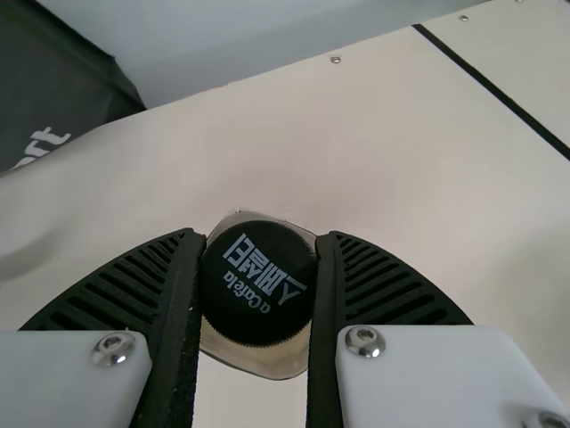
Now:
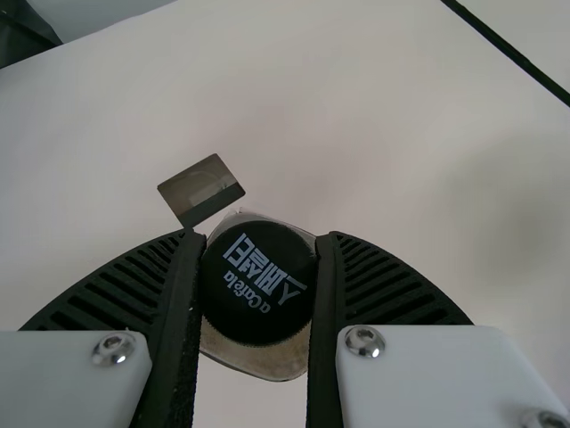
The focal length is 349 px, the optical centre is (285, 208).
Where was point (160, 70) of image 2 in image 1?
[237, 137]
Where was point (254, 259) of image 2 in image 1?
moved
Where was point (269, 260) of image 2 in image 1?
moved
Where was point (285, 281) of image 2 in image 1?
moved
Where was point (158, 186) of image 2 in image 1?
hidden
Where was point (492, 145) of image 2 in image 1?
[544, 234]
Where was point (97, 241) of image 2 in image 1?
hidden
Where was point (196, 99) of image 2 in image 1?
[268, 167]
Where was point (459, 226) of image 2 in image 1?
[515, 313]
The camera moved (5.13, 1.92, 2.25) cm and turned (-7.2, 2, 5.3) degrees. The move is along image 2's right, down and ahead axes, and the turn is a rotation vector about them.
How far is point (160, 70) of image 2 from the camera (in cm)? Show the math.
In image 1: (237, 137)
Lens distortion: small
With the camera's turn undone = (237, 137) rotated by (7.2, -2, -5.3) degrees = (214, 95)
Parallax in x = 214 − 160 = 54 px
Pixels from centre = 214 − 285 = -71 px
Depth = (focal length × move right − pixels from centre × move ahead) / parallax = (349 × 5.13 − (-71) × 2.25) / 54 = (1790.37 − (-159.75)) / 54 = 1950.12 / 54 = 36.1 cm
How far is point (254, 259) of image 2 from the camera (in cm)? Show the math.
In image 1: it moved, so can't triangulate
Estimated depth ≈ 10.6 cm
